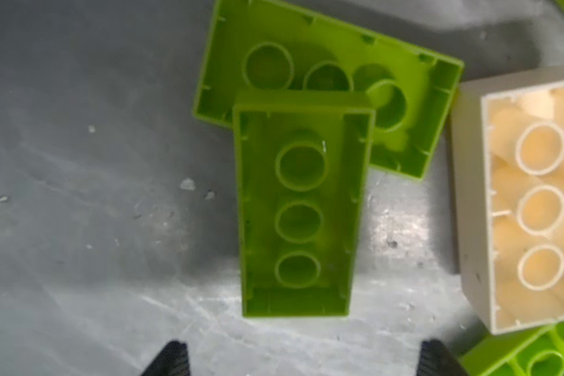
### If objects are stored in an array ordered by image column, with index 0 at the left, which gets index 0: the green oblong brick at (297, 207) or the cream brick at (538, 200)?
the green oblong brick

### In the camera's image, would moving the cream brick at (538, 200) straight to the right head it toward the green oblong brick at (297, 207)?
no

